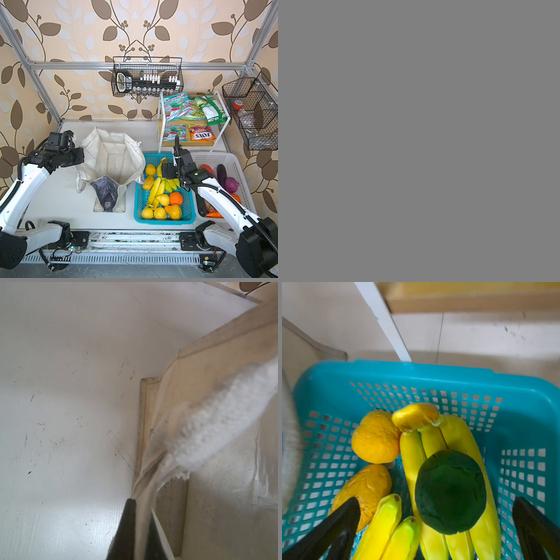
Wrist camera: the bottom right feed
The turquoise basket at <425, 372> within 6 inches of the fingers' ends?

Yes.

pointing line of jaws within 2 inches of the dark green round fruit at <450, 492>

Yes.

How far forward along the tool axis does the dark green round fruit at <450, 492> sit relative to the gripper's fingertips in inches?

The dark green round fruit at <450, 492> is 1 inch ahead.

